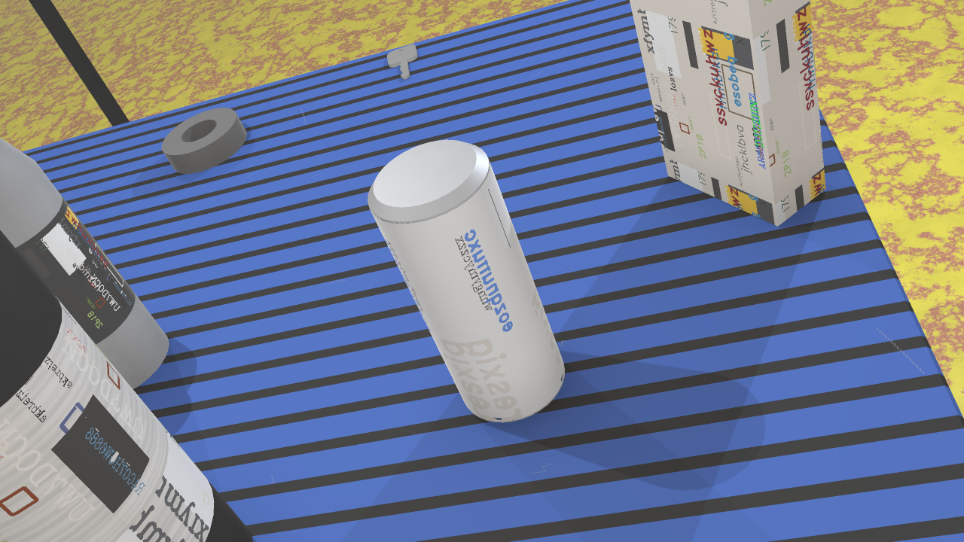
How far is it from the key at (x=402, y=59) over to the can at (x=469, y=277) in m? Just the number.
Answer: 0.442
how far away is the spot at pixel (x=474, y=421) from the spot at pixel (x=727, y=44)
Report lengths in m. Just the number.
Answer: 0.217
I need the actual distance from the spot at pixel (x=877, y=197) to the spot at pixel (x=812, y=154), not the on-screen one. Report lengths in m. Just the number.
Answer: 1.186
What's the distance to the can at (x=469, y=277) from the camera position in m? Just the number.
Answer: 0.374
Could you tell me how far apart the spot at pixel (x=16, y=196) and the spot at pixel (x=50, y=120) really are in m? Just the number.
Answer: 2.867
